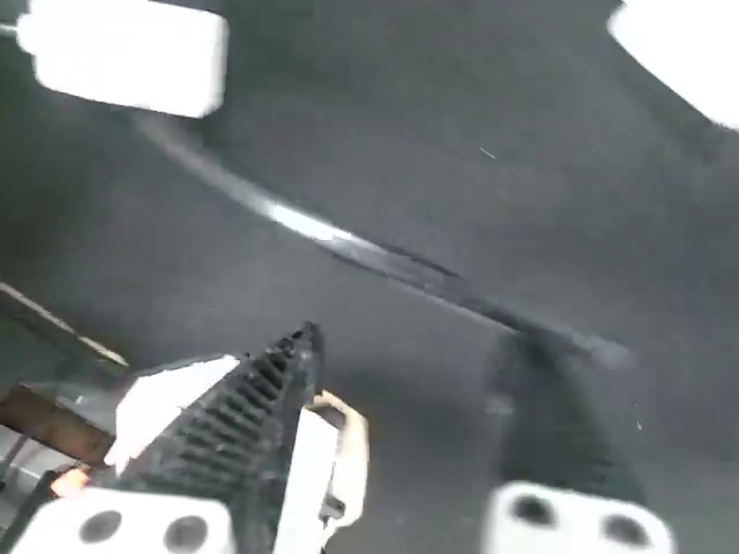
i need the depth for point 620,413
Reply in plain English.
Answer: That's 9.6 inches.
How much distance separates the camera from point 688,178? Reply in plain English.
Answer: Depth: 7.5 inches.
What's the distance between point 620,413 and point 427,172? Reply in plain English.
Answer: I get 5.9 inches.
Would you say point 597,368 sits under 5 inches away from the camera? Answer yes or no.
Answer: No.
